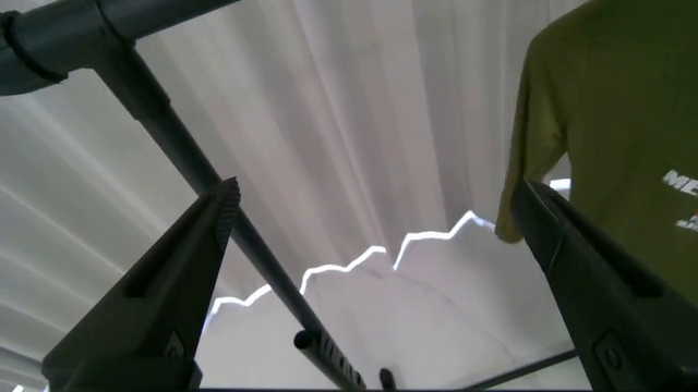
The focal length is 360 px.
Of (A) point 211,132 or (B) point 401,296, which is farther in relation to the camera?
(B) point 401,296

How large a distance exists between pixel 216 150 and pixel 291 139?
19.8 cm

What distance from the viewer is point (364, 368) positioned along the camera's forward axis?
1080mm

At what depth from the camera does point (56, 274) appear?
1.025 meters

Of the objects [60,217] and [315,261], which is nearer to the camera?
[60,217]

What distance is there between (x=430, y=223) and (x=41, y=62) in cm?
123.5

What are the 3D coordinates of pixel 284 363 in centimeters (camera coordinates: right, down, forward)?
(-20.9, 56.0, 116.7)

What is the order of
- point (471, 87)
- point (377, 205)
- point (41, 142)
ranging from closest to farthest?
point (41, 142) → point (471, 87) → point (377, 205)

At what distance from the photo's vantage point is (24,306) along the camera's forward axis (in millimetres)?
1082

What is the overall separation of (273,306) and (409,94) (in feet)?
2.978

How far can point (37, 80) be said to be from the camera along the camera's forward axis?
0.627ft

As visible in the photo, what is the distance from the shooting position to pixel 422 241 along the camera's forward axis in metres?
1.356

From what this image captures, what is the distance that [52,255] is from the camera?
0.981m

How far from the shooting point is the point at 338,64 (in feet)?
2.787

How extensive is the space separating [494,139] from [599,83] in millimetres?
774

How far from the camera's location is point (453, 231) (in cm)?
134.1

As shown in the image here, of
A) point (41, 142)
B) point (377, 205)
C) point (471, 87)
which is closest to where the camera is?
point (41, 142)

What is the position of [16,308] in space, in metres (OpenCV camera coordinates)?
(-1.024, 0.354, 1.079)

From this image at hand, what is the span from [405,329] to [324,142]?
0.651 meters

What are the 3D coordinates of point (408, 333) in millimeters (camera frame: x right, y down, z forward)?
(196, 443, 1123)

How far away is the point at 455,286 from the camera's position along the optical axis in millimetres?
1189

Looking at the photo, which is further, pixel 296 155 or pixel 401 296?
pixel 401 296

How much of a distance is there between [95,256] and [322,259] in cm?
71.9
